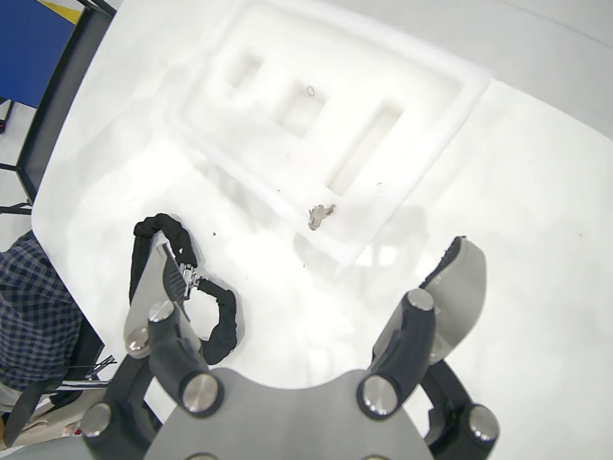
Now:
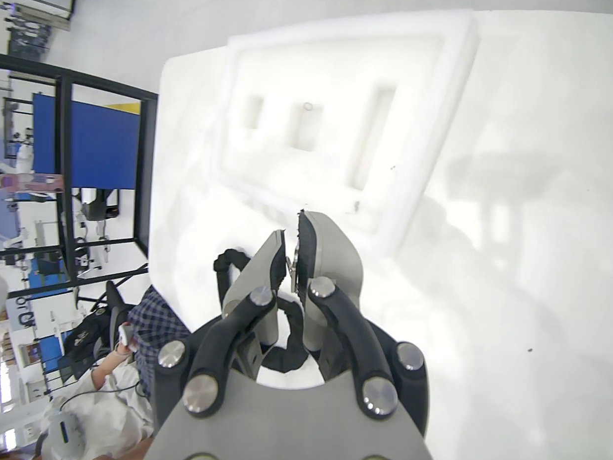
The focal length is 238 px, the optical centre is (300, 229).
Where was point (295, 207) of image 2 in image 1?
[263, 190]
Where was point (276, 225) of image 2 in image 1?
[228, 203]
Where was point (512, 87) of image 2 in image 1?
[491, 150]
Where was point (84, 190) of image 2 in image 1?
out of view
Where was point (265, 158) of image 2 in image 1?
[243, 126]
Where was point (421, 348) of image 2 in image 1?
[352, 357]
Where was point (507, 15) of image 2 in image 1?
[506, 90]
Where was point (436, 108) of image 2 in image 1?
[435, 143]
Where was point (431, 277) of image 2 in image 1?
[379, 293]
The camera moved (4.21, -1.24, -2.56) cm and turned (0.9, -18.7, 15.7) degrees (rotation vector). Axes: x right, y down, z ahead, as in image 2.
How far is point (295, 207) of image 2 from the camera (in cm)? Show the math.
In image 1: (263, 190)
Lens distortion: small
With the camera's turn undone = (263, 190) rotated by (-0.9, 18.7, -15.7) degrees = (332, 195)
Shift in x = 332 - 295 = 37 px
Pixels from centre = 332 - 300 = 32 px
Depth = (focal length × move right - pixels from centre × move ahead) / shift = (238 × 4.21 - 32 × (-2.56)) / 37 = (1001.98 - (-81.92)) / 37 = 1083.9 / 37 = 29.3 cm
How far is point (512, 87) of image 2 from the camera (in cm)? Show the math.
In image 1: (491, 150)
Lens distortion: too large to triangulate
Depth ≈ 17.5 cm
